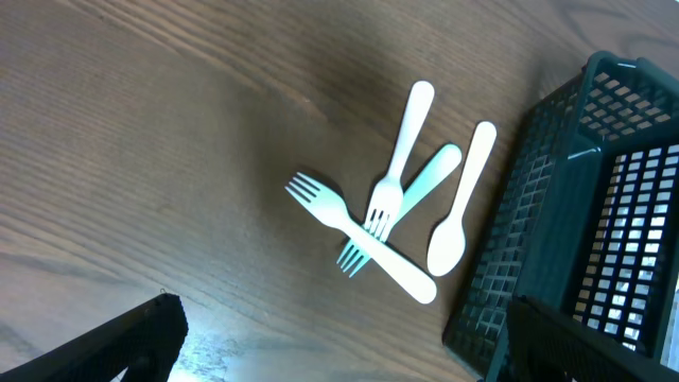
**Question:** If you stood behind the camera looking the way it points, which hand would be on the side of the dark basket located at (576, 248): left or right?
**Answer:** right

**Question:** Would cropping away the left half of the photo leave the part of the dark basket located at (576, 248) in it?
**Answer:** yes

